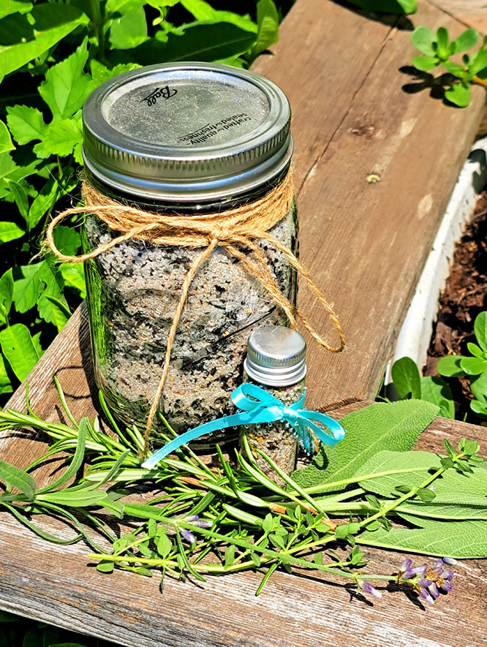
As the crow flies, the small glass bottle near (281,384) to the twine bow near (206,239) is 7 cm.
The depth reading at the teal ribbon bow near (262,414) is 46 cm.
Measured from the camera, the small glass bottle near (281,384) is 46 cm away.
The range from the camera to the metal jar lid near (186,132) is 45 cm.
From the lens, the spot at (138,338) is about 48 cm away.
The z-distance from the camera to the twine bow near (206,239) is 45 cm.
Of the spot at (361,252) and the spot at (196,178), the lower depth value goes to the spot at (196,178).
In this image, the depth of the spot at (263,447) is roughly 49 cm.
